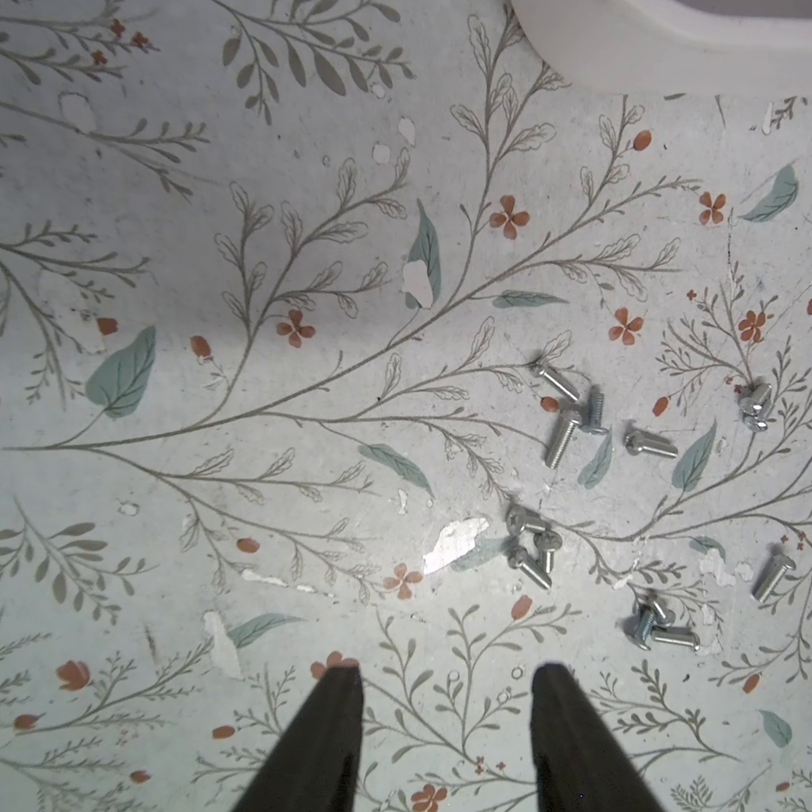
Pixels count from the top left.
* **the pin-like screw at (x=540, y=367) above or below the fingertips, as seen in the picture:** above
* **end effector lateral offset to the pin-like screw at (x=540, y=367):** right: 1.2 inches
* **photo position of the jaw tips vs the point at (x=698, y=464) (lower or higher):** lower
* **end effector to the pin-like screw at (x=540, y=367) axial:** 4.5 inches
